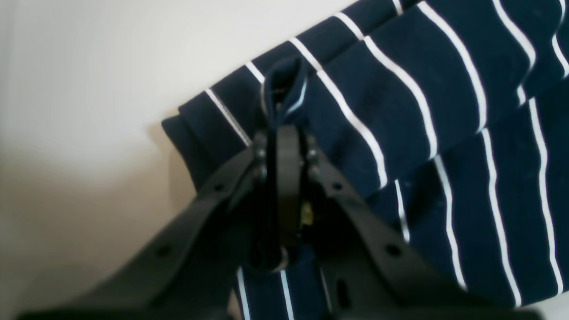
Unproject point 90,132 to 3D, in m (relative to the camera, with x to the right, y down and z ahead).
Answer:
(-0.121, -0.017, 0.173)

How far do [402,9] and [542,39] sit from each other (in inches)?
2.82

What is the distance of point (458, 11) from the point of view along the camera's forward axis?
135 millimetres

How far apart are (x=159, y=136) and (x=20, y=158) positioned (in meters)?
0.103

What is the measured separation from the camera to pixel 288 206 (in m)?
0.100

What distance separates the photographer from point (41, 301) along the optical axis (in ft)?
0.645

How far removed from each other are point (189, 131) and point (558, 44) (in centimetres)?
20.1

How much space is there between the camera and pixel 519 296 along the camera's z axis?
174 millimetres

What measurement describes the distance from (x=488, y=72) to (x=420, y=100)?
0.038 meters

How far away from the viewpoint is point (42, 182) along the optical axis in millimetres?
183

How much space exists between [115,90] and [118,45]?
0.087 ft

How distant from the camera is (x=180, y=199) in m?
0.170

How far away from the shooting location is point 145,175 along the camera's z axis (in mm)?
172

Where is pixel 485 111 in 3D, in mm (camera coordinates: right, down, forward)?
(103, -25, 144)

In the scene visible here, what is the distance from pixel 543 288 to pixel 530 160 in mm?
82

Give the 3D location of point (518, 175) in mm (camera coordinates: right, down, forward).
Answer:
(138, 9, 165)

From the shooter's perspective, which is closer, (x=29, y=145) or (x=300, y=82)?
(x=300, y=82)

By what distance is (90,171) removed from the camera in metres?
0.176

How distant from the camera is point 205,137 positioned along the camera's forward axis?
0.484 feet

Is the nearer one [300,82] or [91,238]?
[300,82]
